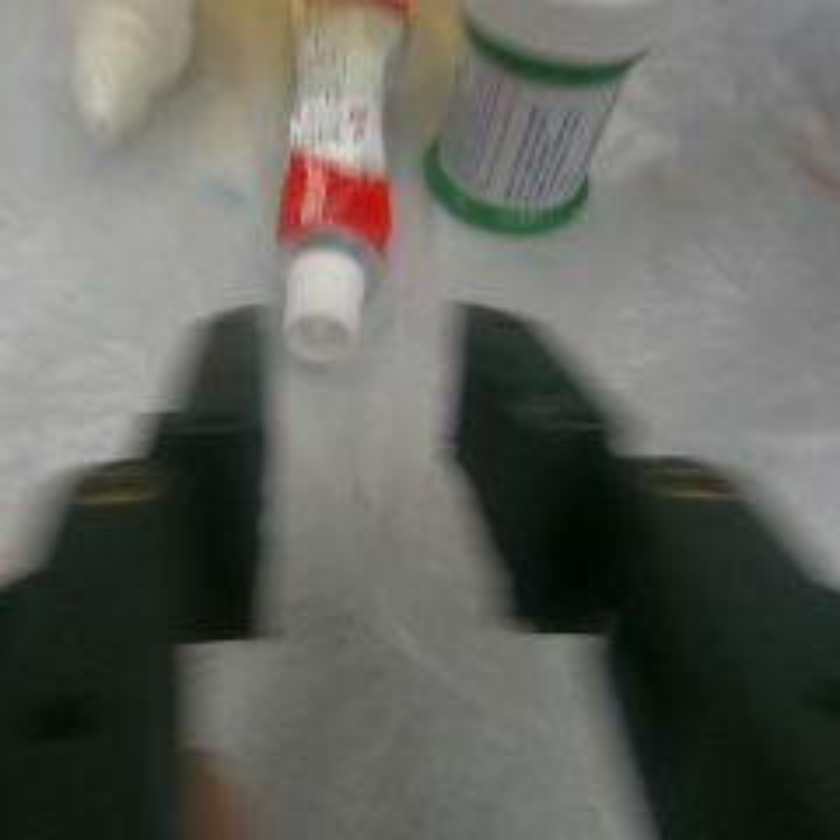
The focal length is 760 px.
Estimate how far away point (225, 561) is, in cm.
8.9
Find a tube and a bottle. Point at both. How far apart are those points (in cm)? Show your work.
Tube: pixel (334, 222), depth ≈ 16.0 cm
Bottle: pixel (554, 50), depth ≈ 15.4 cm
Gap in the image plane ≈ 5.6 cm
Depth gap = 16.0 - 15.4 = 0.6 cm
Straight-line distance = √(gap in the image plane² + depth gap²) = √(5.6² + 0.6²) = 5.6 cm
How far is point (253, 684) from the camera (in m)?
0.122
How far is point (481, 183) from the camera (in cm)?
18.8
